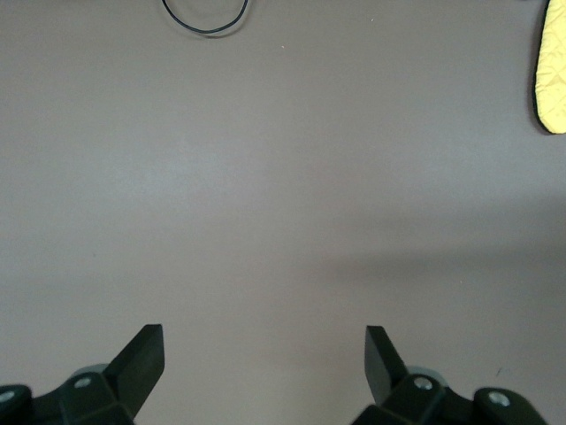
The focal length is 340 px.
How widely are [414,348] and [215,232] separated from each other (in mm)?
408

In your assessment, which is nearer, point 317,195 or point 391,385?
point 391,385

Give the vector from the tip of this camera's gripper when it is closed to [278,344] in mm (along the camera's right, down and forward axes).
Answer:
(-3, 167, 446)

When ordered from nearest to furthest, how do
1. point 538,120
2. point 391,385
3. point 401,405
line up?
point 401,405
point 391,385
point 538,120

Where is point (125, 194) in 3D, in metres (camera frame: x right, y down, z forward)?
(-0.281, -0.038, 0.596)

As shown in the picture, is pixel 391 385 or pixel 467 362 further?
pixel 467 362

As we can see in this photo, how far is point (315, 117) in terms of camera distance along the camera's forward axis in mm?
581

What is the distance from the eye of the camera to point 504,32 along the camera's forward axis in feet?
1.856

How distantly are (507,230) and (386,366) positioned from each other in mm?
586

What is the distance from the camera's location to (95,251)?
1.983 feet

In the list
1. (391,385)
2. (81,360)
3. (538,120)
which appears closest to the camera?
(391,385)

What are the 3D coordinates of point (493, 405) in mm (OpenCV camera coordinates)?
(57, 52, 94)

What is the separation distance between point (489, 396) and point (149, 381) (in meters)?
0.119

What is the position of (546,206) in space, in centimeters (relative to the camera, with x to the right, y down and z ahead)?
(44.8, -1.6, 58.4)

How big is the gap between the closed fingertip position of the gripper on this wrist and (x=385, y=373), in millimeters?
64

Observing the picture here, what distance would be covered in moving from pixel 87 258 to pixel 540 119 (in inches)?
31.93

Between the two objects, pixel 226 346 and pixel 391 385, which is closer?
pixel 391 385

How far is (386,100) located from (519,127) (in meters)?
0.230

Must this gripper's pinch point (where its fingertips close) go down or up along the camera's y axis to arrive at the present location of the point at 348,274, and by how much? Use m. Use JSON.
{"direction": "down", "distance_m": 0.038}

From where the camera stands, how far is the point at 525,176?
0.582 m

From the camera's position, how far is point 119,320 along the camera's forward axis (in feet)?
2.010

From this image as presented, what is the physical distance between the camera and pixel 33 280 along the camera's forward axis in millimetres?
610

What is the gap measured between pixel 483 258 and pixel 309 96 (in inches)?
16.14

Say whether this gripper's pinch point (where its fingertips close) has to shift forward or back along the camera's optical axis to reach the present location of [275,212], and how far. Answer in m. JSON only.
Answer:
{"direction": "forward", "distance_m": 0.428}

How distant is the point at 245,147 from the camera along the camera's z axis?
58.6 centimetres

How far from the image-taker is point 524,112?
0.574 m

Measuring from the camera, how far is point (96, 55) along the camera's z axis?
0.580 m
